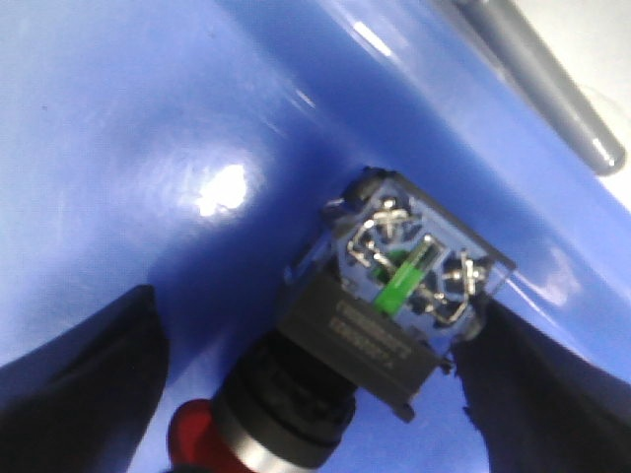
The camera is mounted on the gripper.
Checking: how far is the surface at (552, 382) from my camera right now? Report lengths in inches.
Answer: 3.0 in.
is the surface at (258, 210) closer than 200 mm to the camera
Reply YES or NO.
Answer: YES.
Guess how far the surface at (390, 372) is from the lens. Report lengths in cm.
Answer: 9.6 cm.
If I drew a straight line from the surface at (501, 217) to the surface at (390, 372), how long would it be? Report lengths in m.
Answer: 0.042 m.
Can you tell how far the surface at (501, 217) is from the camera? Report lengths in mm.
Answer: 108 mm.
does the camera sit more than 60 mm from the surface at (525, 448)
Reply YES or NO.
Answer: YES.
